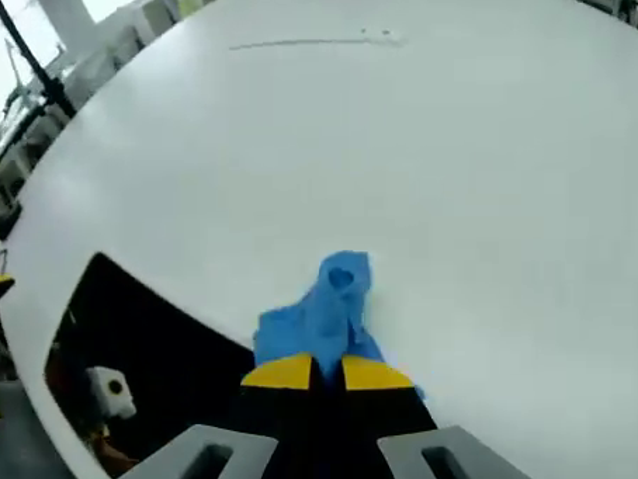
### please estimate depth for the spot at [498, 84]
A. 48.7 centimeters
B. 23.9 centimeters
B

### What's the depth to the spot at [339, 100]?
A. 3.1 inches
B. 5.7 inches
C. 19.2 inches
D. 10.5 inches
D

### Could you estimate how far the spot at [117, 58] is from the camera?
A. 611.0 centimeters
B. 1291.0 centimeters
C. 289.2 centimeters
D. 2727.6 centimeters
C

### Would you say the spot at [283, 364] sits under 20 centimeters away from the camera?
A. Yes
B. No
A

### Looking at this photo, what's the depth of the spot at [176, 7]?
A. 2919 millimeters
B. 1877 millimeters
A

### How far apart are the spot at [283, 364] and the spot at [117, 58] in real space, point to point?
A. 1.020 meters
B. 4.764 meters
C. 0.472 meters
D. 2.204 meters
B

